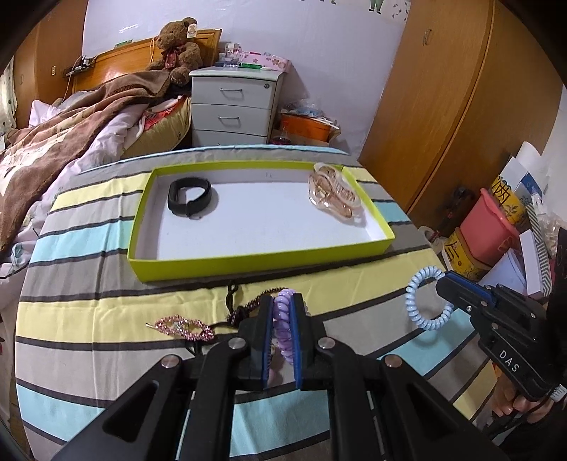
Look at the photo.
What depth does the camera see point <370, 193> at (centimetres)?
33.9 centimetres
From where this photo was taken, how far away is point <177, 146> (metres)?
0.957 metres
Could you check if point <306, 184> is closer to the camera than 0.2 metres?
No
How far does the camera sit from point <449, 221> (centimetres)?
68.4 centimetres
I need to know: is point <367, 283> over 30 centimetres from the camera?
No
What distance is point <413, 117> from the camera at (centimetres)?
67.8 centimetres
